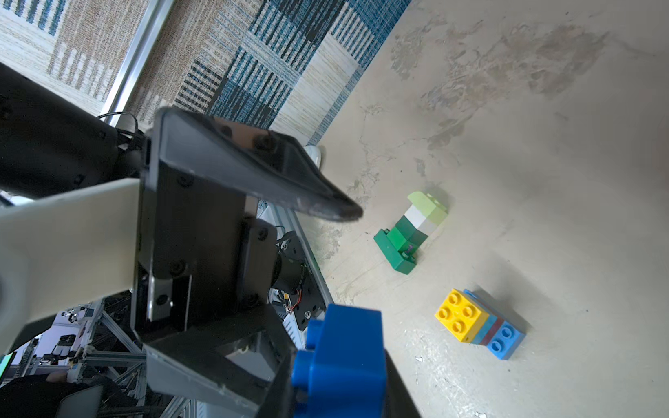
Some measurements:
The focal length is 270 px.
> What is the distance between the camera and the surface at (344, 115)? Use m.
I'd estimate 0.653 metres.
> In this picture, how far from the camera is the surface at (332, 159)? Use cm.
Looks like 62.6 centimetres.
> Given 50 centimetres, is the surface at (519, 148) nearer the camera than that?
yes
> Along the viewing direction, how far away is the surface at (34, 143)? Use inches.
It's roughly 5.2 inches from the lens.
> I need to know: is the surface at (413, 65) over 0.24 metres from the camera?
yes
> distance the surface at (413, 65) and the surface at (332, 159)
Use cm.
Close to 23.7 centimetres.
